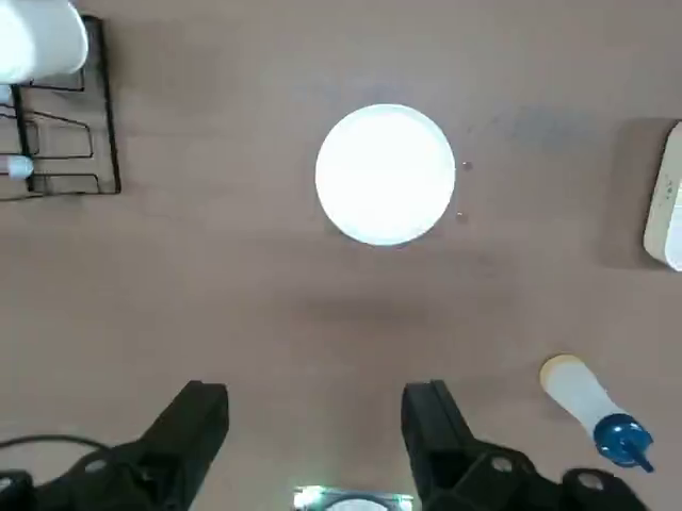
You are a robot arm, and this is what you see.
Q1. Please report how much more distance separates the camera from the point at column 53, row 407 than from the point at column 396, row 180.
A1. 12.0 cm.

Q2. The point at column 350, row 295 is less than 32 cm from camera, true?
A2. No.

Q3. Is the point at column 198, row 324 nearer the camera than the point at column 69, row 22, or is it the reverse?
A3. The point at column 69, row 22.

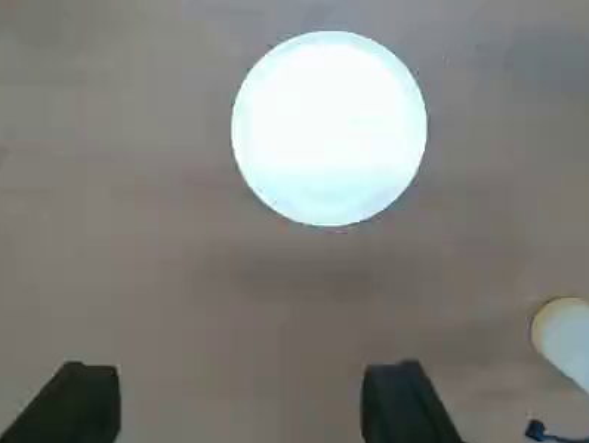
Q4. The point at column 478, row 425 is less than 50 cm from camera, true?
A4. No.

